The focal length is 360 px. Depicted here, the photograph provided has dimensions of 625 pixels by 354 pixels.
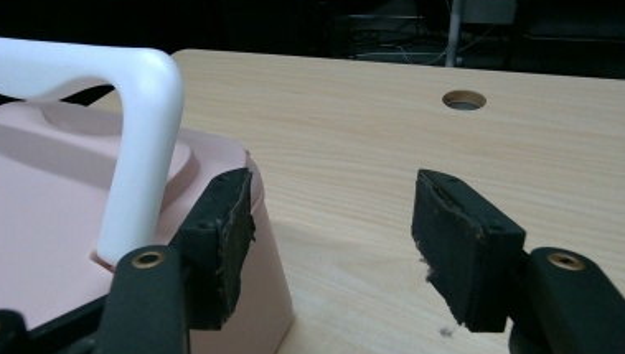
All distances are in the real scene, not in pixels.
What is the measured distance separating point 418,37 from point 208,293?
2.266 meters

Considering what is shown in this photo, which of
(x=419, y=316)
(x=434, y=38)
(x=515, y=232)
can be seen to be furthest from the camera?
(x=434, y=38)

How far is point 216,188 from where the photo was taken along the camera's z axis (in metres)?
0.090

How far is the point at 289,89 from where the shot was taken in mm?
515

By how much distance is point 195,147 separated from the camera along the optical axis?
176 millimetres

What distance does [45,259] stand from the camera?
0.430ft

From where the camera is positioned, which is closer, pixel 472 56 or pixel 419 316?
pixel 419 316

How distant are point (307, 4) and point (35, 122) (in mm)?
1770

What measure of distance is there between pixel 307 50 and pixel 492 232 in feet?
6.219

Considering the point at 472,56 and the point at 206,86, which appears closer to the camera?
the point at 206,86

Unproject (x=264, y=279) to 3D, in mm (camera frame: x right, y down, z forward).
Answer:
(-26, 56, 197)

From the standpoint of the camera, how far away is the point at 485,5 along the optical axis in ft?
4.864

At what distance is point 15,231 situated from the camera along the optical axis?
0.143m

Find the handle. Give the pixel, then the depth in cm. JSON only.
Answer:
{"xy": [137, 140], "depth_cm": 12.0}

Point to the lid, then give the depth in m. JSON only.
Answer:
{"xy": [27, 190], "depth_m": 0.160}

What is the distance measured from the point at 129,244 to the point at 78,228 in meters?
0.036

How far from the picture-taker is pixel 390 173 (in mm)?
358

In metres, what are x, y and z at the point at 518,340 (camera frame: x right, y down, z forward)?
(0.040, 0.031, 0.070)

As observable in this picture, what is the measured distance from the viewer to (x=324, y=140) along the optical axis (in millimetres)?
414
